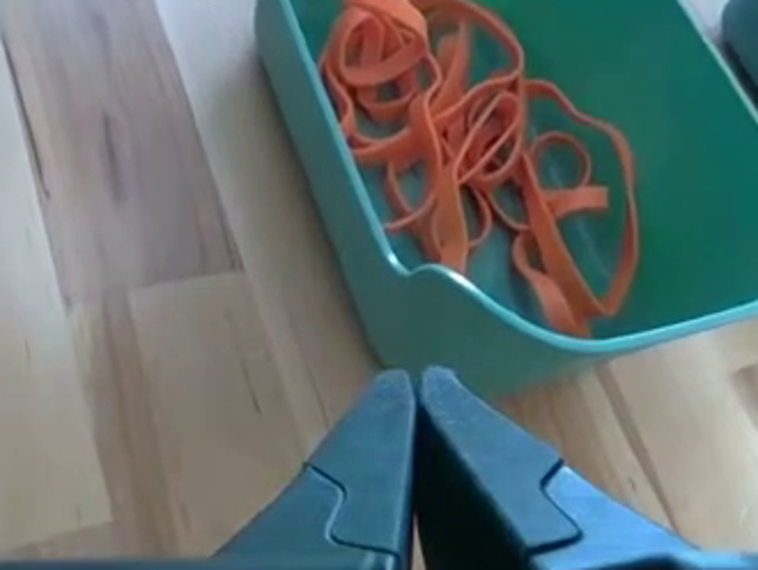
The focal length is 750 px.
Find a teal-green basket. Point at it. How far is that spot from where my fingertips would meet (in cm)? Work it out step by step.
Where the fingertips would meet: pixel (421, 400), depth ≈ 10.9 cm
Teal-green basket: pixel (706, 230), depth ≈ 19.4 cm
Ahead = object depth - fingertip depth = 19.4 - 10.9 = 8.5 cm
Right of the fingertips ≈ 8.2 cm
Down from the fingertips ≈ -2.9 cm
Straight-line distance = sqrt(ahead^2 + right^2 + down^2) = sqrt(8.5^2 + 8.2^2 + (-2.9)^2) = 12.2 cm
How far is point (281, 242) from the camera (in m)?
0.19
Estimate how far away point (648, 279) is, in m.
0.20
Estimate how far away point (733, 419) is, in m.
0.22
